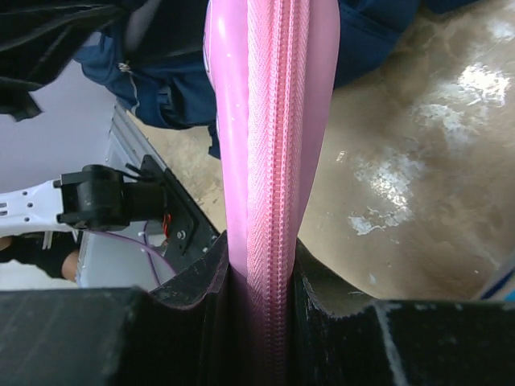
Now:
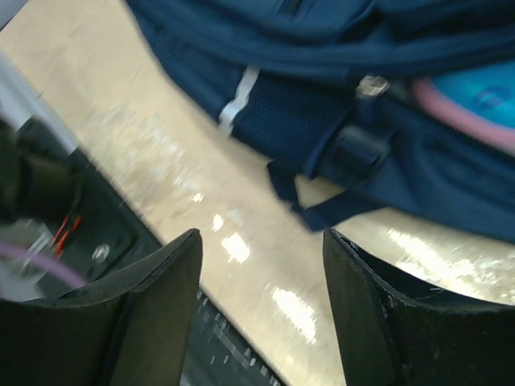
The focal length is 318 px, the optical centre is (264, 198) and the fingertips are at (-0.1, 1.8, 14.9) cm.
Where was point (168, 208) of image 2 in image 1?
[210, 199]
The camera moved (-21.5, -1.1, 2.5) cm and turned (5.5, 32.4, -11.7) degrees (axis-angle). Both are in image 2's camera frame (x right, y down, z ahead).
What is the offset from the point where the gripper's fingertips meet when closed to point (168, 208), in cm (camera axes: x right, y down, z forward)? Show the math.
In image 1: (210, 199)
Lens distortion: small
Corrected for the turn = (210, 199) rotated by (-5.5, -32.4, 11.7) degrees = (-24, 198)
Shift in x = -24 − 168 = -192 px
Pixels from centre = -24 − 264 = -288 px
Depth = (focal length × move right − pixels from centre × move ahead) / shift = (318 × (-21.5) − (-288) × 2.5) / (-192) = (-6837 − (-720)) / (-192) = -6117 / (-192) = 31.9 cm
Right of the camera = (x − centre x) × depth / focal length = (168 − 264) × 31.9 / 318 = -9.6 cm
Down from the camera = (y − centre y) × depth / focal length = (208 − 198) × 31.9 / 318 = 1.0 cm
Offset = (right, down, depth) − fingertips = (-9.6, 1.0, 31.9) − (-0.1, 1.8, 14.9) = (-9.5, -0.8, 17.0) cm
Between the fingers? no
